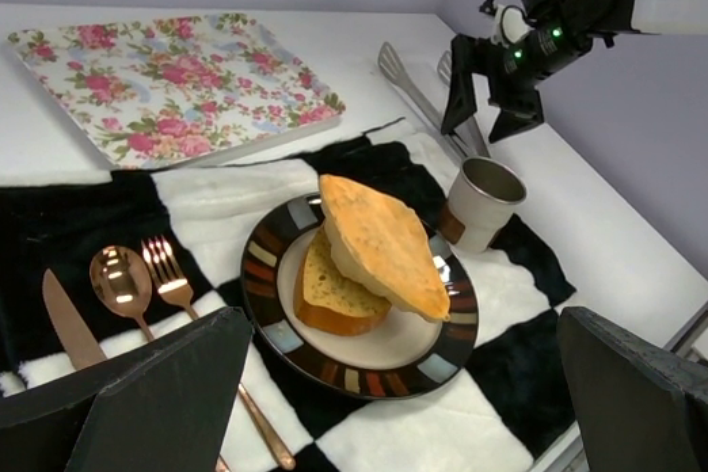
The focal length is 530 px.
Input: Which vertical rule-of-thirds line is the metal cup nearer to: right or left?
Output: right
Input: After turning this image 90 degrees to the left, is the metal cup in the bottom or top half?
Output: top
